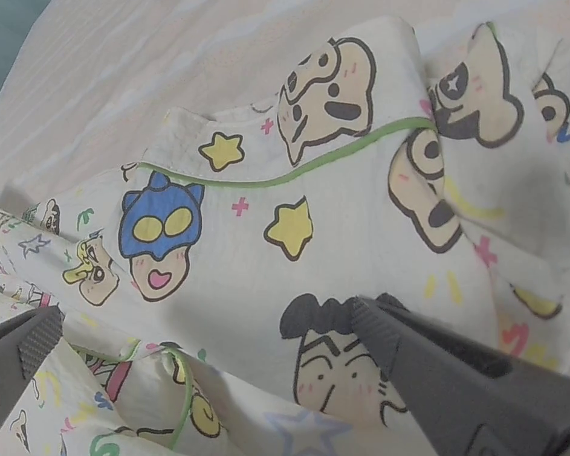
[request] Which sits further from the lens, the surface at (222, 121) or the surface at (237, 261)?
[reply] surface at (222, 121)
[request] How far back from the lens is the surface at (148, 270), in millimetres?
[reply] 127
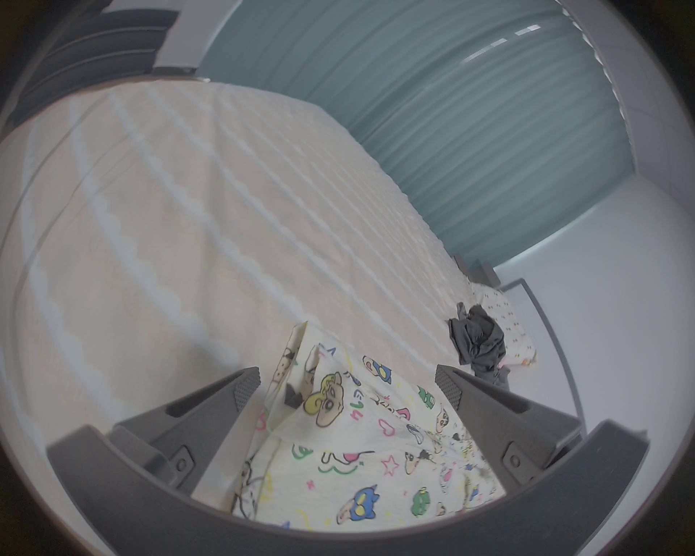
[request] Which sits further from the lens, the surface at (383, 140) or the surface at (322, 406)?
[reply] surface at (383, 140)
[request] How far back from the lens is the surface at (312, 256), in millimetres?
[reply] 243
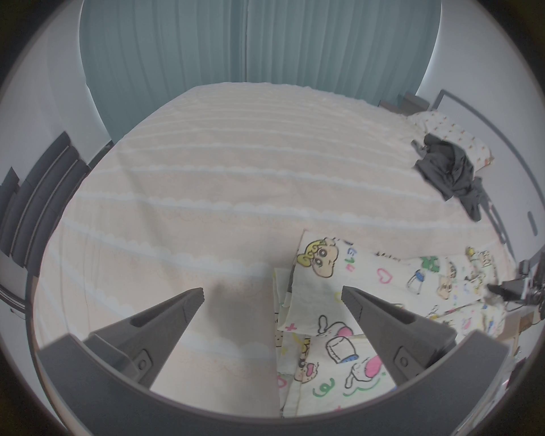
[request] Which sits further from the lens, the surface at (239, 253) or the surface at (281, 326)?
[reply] surface at (239, 253)
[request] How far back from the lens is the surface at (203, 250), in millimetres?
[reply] 153
